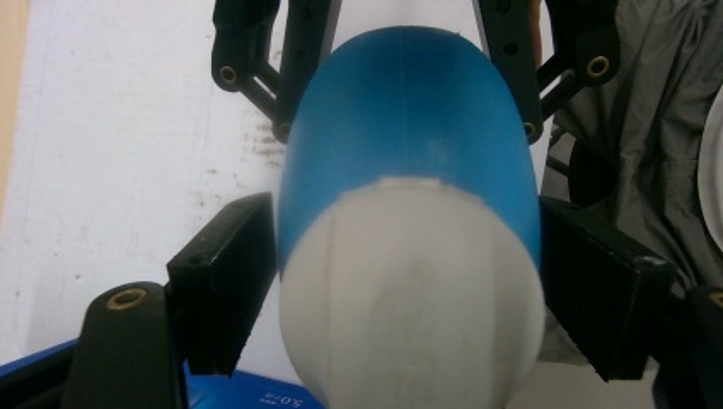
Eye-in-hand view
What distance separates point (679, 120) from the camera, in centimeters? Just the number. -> 38.5
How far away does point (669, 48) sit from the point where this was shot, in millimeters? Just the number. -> 393
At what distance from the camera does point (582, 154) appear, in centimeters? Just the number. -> 51.2
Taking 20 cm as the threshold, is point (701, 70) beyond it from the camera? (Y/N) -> Y
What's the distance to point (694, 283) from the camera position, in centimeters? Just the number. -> 37.2
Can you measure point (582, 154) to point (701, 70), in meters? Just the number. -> 0.159
